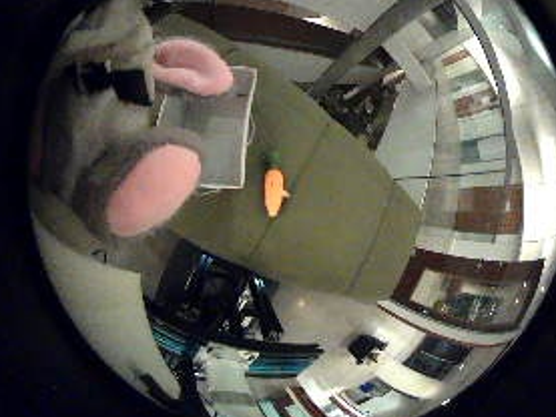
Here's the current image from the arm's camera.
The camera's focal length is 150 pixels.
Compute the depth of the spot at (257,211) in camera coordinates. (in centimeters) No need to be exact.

About 55 centimeters from the camera.

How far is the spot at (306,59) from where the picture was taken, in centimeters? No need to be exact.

Looks like 278 centimeters.

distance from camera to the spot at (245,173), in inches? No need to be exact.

20 inches, roughly.

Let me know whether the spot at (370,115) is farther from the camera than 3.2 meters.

Yes

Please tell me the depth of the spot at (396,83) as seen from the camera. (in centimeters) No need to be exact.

It's 317 centimeters away.

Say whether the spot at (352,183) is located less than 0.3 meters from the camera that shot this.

No

